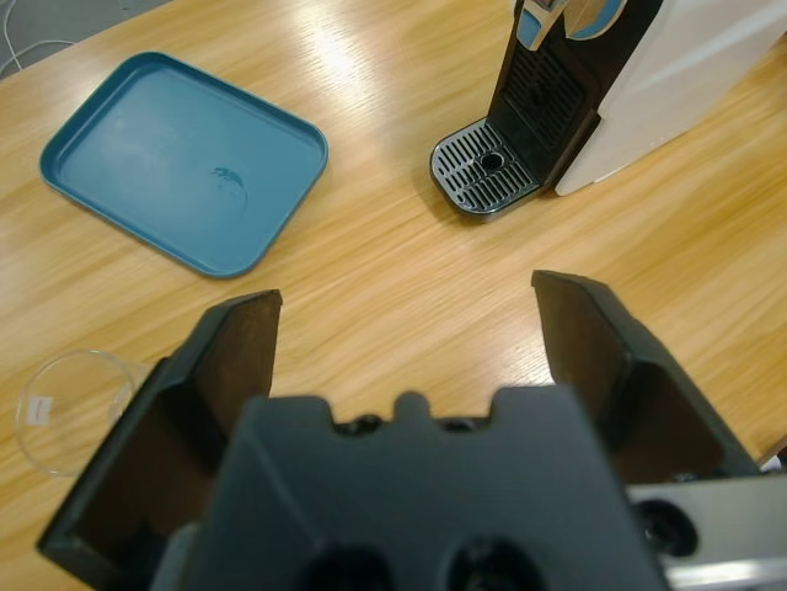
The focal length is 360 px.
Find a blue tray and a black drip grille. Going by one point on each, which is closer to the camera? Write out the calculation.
Blue tray: at (176, 154), depth ≈ 34.1 cm
Black drip grille: at (539, 91), depth ≈ 26.1 cm
Compare the depths: 26.1 < 34.1
Closer to the camera: black drip grille
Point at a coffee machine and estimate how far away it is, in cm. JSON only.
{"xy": [605, 79], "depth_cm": 21.2}
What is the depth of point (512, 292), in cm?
31.6
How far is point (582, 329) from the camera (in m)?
0.095
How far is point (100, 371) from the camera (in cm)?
29.4
